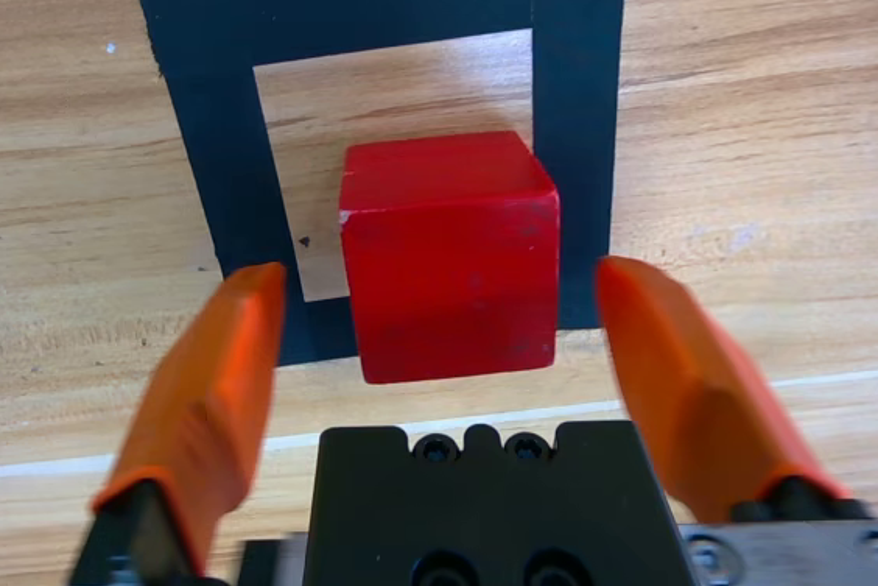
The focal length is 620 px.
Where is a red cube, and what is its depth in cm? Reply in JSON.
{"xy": [447, 218], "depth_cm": 11.0}
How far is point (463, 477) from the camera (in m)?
0.072
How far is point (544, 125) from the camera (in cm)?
14.4
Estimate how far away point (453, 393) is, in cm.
18.2
